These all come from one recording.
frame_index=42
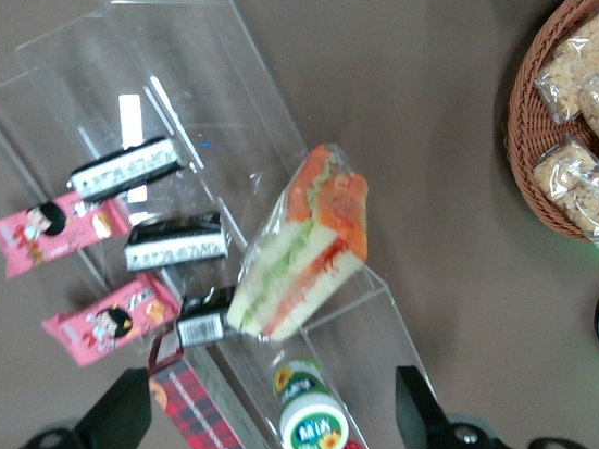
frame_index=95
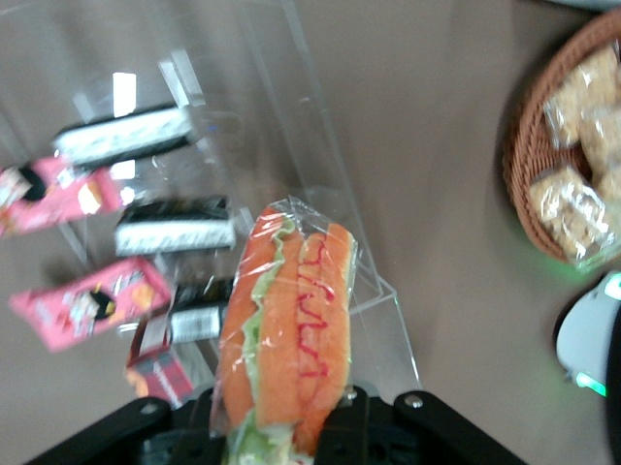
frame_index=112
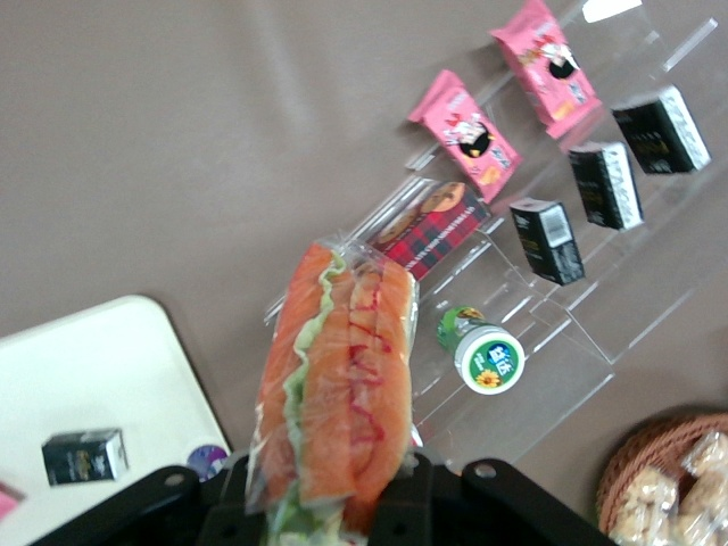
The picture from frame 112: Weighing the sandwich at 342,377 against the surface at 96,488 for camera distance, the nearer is the sandwich at 342,377.
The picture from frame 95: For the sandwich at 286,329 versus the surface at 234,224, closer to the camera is the sandwich at 286,329.
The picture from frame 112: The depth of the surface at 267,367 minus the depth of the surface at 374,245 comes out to -31.3 centimetres.
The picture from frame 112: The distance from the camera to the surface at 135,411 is 50.3 centimetres.
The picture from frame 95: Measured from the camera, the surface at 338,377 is 10.8 centimetres away.
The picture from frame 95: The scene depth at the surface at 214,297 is 27.6 centimetres.
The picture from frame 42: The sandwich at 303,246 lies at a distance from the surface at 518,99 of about 33.0 centimetres.
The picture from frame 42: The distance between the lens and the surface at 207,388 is 37.9 centimetres.
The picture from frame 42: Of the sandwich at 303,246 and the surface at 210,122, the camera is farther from the surface at 210,122.
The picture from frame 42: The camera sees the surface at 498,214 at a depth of 51.4 centimetres.
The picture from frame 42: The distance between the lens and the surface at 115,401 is 11.5 centimetres.
